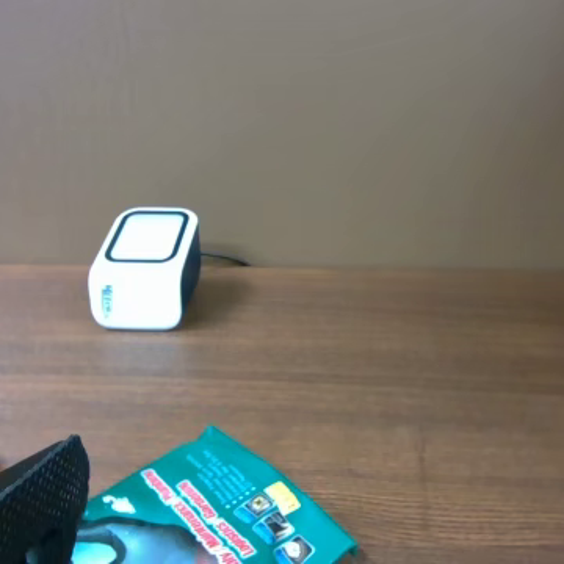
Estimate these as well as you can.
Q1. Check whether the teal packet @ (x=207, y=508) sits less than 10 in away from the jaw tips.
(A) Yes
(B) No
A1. (A)

